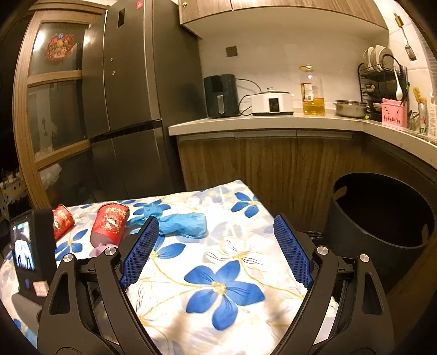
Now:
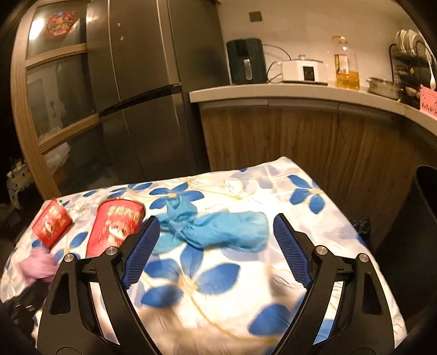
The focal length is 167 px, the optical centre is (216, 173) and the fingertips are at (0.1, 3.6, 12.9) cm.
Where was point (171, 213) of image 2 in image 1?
[146, 213]
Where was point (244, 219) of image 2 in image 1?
[190, 216]
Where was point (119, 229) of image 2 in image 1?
[113, 219]
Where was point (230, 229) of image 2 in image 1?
[179, 221]
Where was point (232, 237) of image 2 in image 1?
[181, 227]
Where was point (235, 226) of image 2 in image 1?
[183, 220]
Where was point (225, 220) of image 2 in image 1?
[178, 217]
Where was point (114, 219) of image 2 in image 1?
[110, 214]
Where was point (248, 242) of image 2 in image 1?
[192, 232]
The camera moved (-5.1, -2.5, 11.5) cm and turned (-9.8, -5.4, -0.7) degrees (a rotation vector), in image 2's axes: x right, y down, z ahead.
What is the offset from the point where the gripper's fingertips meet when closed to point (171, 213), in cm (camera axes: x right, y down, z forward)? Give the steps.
Match in image 1: (146, 213)
Lens distortion: too large to triangulate
Estimated depth ≈ 18.9 cm
Right of the camera ≈ -5.3 cm
Down from the camera ≈ 4.7 cm
Offset = (right, down, depth) − fingertips = (-5.3, 4.7, 18.9) − (0.1, 3.6, 12.9) = (-5.4, 1.1, 6.0) cm
Would closing now pinch that exact spot? no
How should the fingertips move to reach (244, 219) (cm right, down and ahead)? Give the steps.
Match in image 1: (190, 216)
Lens distortion: too large to triangulate
Estimated depth ≈ 17.9 cm
Right of the camera = (x − centre x) × depth / focal length = (244 − 216) × 17.9 / 167 = 3.0 cm
Down from the camera = (y − centre y) × depth / focal length = (219 − 173) × 17.9 / 167 = 4.9 cm
Offset = (right, down, depth) − fingertips = (3.0, 4.9, 17.9) − (0.1, 3.6, 12.9) = (2.9, 1.3, 5.0) cm
Would closing now pinch that exact spot? no
